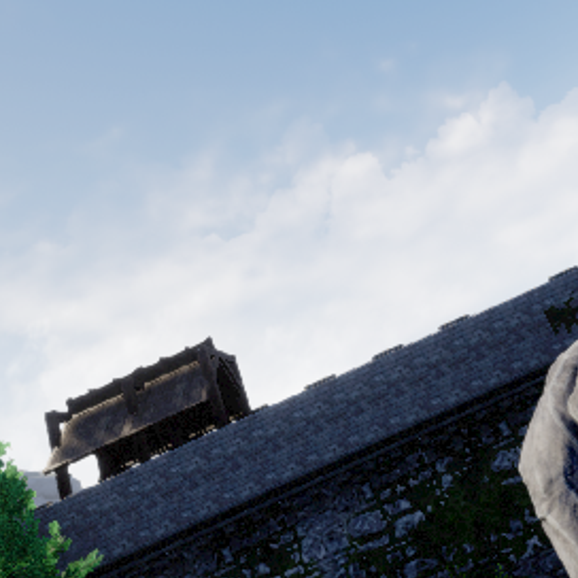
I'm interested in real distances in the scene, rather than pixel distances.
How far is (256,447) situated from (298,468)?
1670mm

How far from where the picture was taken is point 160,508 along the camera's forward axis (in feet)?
83.0

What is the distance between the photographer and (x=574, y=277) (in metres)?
22.4

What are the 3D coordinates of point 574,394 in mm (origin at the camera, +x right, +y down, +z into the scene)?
(1983, 730, 4532)

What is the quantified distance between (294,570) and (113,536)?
243 inches

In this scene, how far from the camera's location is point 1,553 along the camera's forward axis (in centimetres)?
1806

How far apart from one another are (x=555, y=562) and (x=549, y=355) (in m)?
6.29

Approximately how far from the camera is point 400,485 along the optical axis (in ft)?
76.6

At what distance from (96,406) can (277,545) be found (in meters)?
9.36

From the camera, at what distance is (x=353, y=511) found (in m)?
23.7

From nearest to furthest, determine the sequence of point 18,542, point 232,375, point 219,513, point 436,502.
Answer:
point 18,542 → point 436,502 → point 219,513 → point 232,375

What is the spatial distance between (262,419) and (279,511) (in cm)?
300

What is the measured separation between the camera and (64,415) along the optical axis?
29.1 meters

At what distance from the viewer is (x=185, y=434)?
98.7ft

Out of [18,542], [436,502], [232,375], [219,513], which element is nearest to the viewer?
[18,542]

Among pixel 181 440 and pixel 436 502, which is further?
pixel 181 440

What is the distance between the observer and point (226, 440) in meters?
25.1

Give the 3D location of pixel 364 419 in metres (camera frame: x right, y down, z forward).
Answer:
(2.74, 4.31, 23.73)

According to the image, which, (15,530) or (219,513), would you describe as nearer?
(15,530)

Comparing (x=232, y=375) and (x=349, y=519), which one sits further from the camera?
(x=232, y=375)

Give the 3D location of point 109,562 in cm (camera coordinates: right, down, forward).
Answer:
(-542, 865, 2536)

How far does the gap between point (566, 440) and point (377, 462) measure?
20.0 meters

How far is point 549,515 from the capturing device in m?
4.32
